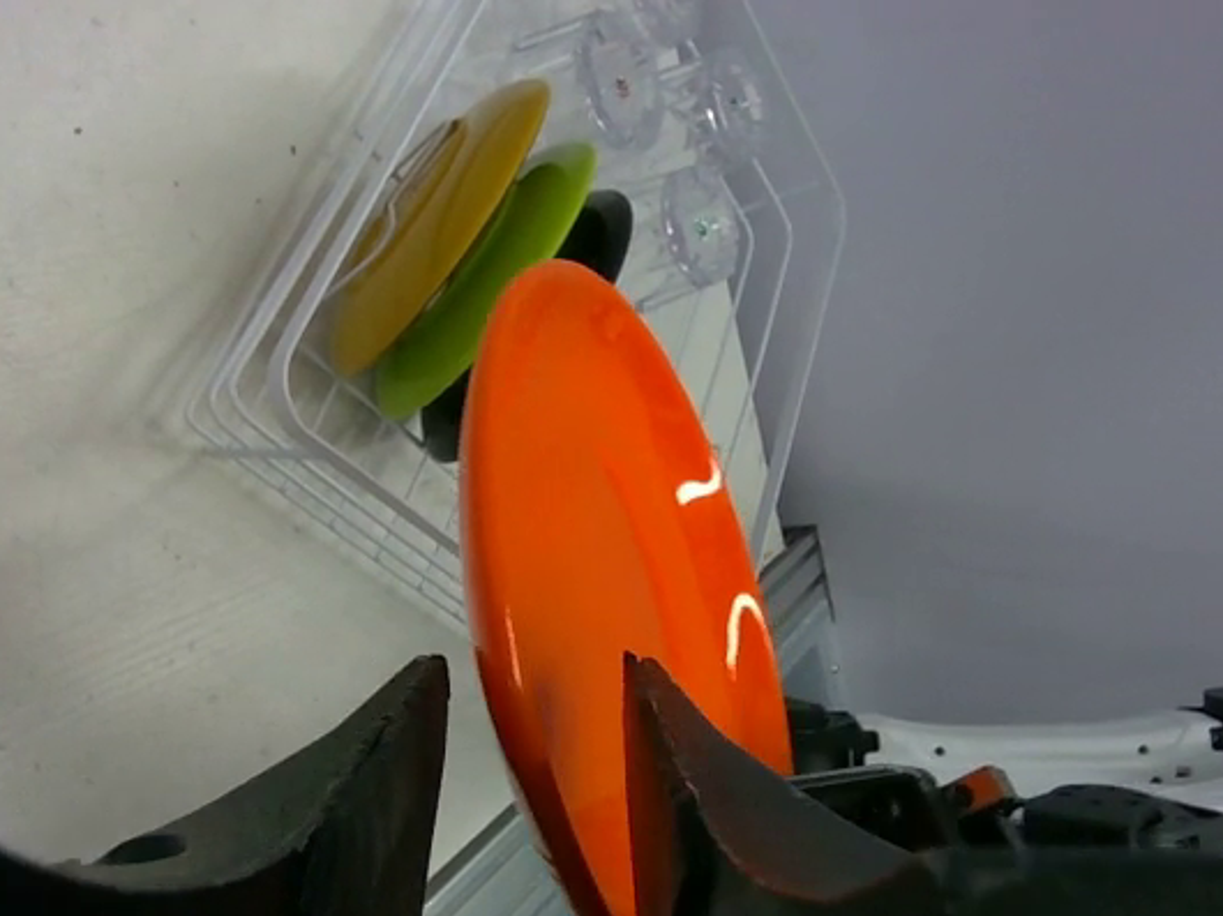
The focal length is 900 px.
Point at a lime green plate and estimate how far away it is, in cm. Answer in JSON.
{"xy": [538, 213], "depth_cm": 34.3}
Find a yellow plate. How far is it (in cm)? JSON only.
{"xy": [446, 206], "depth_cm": 33.5}
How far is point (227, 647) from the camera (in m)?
0.39
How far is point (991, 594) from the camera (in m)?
0.76
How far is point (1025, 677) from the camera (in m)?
0.77
